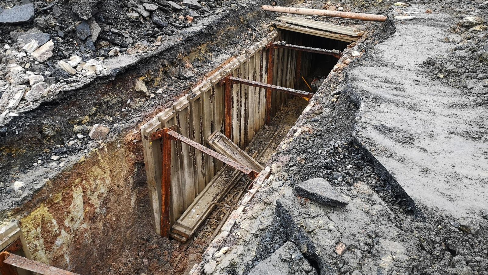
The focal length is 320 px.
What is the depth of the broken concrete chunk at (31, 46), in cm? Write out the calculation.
Opposite edges: (25, 51), (37, 42)
Real size ≈ 24.1 cm
Apparent size = √((37 - 25)² + (51 - 42)²) = 15 px
Distance = focal length × real size / apparent size = 320 × 24.1 / 15 = 514.1 cm
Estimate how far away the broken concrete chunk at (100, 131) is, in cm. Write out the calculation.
Opposite edges: (90, 131), (109, 131)
Real size ≈ 26.5 cm
Apparent size = 109 - 90 = 19 px
Distance = focal length × real size / apparent size = 320 × 26.5 / 19 = 446.3 cm
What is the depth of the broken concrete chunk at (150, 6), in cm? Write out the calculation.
Opposite edges: (142, 4), (158, 7)
Real size ≈ 32.2 cm
Apparent size = √((158 - 142)² + (7 - 4)²) = 16 px
Distance = focal length × real size / apparent size = 320 × 32.2 / 16 = 644.0 cm
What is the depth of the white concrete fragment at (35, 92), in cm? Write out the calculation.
Opposite edges: (44, 81), (28, 101)
Real size ≈ 32.6 cm
Apparent size = √((44 - 28)² + (101 - 81)²) = 26 px
Distance = focal length × real size / apparent size = 320 × 32.6 / 26 = 401.2 cm
